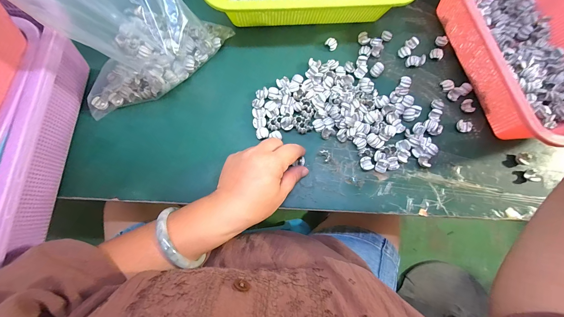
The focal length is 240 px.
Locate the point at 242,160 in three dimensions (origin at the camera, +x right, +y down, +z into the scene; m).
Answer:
(-0.041, 0.002, 0.251)

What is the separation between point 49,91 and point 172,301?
242 millimetres

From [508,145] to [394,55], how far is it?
192 millimetres

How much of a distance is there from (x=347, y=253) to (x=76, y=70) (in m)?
0.448

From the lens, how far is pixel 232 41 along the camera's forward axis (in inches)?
13.80

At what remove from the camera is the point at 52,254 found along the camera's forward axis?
20.5 centimetres

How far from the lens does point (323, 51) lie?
0.347m

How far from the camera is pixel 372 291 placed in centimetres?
19.6

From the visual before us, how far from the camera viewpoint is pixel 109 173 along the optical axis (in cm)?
30.6

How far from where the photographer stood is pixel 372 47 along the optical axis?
1.115 feet

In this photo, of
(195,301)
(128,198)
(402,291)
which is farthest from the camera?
(402,291)

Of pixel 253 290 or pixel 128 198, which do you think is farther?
pixel 128 198

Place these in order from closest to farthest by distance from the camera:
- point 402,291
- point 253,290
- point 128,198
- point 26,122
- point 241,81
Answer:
point 253,290 → point 26,122 → point 128,198 → point 241,81 → point 402,291

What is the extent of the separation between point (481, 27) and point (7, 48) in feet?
1.603

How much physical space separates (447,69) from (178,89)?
38.0cm

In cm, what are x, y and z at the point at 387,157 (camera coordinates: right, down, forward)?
(13.3, -0.2, 30.4)

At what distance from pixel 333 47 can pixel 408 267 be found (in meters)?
0.973

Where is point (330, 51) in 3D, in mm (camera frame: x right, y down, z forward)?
(70, -154, 347)

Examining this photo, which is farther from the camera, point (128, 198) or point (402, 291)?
point (402, 291)

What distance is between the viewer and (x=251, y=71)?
341 mm

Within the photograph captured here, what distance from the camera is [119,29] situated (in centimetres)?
31.3

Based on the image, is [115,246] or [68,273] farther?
[115,246]

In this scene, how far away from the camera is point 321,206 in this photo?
30.1cm
